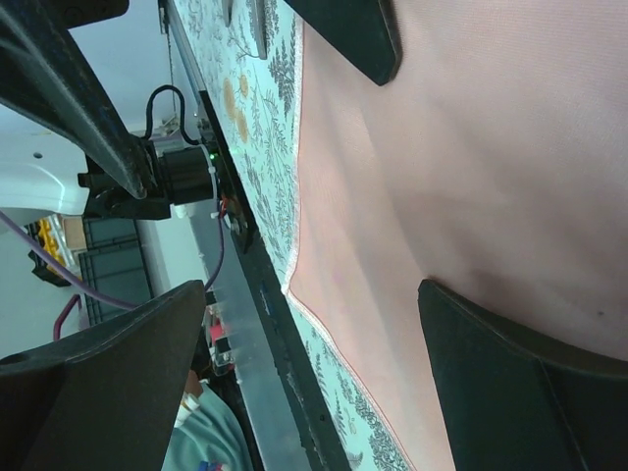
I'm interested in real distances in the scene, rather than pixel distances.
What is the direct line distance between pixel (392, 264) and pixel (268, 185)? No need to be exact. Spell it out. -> Seventeen centimetres
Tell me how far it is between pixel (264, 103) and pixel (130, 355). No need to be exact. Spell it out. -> Twenty-two centimetres
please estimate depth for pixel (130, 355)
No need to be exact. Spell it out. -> Nine centimetres
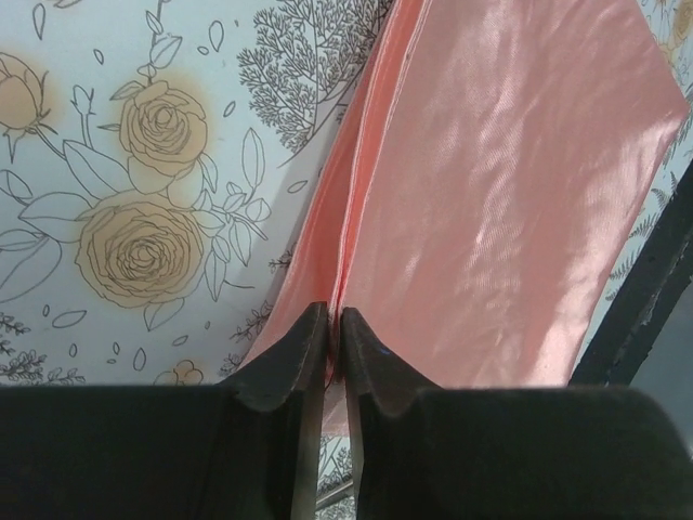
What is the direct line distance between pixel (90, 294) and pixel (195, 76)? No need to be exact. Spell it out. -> Eight centimetres
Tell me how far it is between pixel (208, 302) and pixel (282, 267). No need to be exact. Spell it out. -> Three centimetres
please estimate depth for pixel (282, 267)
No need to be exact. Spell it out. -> Seventeen centimetres
